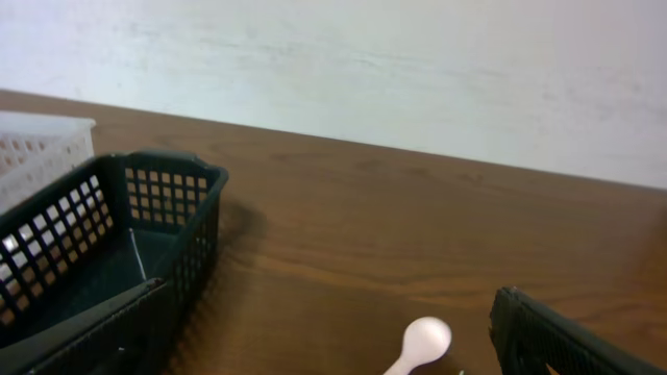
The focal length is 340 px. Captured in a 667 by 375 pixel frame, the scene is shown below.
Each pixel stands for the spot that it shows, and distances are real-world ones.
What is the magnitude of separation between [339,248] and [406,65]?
317mm

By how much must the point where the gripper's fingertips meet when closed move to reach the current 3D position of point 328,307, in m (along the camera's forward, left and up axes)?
(0.204, 0.001, -0.073)

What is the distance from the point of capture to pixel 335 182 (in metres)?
0.481

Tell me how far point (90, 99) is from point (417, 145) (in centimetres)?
61.8

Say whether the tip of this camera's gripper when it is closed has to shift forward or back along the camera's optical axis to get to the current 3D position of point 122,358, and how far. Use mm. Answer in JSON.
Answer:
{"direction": "back", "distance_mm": 20}

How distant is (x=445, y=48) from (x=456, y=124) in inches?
4.86

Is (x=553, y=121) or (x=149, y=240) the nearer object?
(x=149, y=240)

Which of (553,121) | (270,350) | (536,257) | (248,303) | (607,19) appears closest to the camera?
(270,350)

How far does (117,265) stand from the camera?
1.006 feet

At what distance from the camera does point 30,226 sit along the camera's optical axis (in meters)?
0.246

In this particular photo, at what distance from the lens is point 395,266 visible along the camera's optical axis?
351 millimetres

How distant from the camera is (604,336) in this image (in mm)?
300

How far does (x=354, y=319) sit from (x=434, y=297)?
0.274ft

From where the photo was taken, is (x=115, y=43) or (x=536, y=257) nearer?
(x=536, y=257)

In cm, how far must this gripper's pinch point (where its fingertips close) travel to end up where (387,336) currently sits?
21.0

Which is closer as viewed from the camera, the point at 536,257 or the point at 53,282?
the point at 53,282

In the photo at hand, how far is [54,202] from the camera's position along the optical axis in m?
0.265

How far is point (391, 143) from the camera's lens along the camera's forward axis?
1.942 feet

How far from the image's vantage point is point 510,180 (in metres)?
0.545

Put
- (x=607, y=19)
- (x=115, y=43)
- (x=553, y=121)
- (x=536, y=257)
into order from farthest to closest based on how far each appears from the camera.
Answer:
(x=115, y=43)
(x=553, y=121)
(x=607, y=19)
(x=536, y=257)

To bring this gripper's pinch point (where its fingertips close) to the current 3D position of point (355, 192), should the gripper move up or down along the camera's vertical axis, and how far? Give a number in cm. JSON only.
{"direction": "up", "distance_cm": 2.7}

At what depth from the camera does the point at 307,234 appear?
14.95 inches

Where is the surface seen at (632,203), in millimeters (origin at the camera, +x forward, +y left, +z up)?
(521, -470, -27)

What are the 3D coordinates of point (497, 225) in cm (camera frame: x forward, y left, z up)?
(43.4, -21.6, -5.1)

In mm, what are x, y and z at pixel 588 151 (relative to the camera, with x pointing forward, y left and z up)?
(554, -427, 57)

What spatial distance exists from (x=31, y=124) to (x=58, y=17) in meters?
0.334

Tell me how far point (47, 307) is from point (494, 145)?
0.606 m
